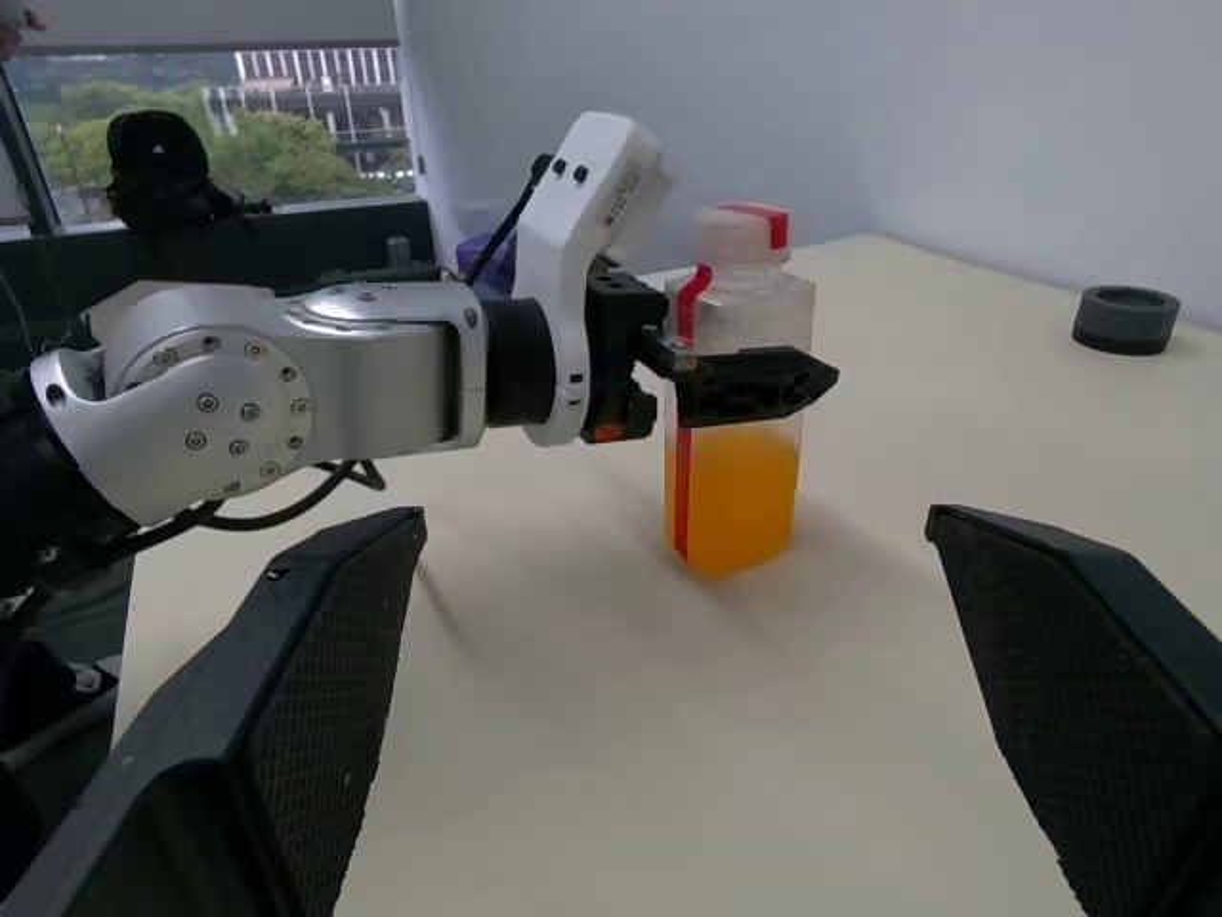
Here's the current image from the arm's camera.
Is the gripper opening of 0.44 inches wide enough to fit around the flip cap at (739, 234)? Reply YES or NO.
NO
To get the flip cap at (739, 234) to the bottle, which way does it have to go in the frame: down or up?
down
